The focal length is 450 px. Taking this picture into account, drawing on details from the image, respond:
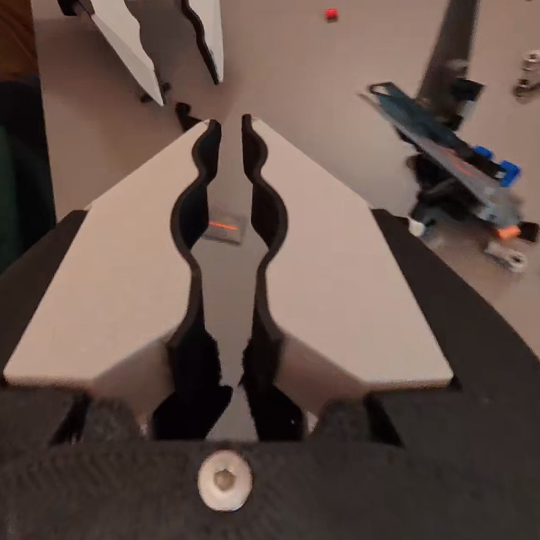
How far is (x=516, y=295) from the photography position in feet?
0.740

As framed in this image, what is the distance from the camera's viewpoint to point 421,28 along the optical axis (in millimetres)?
272

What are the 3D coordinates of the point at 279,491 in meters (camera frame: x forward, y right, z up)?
(0.056, 0.000, -0.022)

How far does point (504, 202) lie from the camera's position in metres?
0.197

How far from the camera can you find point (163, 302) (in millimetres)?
76

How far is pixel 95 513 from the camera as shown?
5.2 centimetres

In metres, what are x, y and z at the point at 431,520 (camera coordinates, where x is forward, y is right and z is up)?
(0.056, 0.016, -0.024)

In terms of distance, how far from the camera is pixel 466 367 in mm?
73

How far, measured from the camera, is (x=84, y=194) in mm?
296

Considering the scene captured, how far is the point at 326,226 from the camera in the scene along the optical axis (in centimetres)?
9.2

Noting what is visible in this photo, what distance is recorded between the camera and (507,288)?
0.226 meters

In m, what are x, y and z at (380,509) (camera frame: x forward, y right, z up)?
(0.056, 0.011, -0.023)
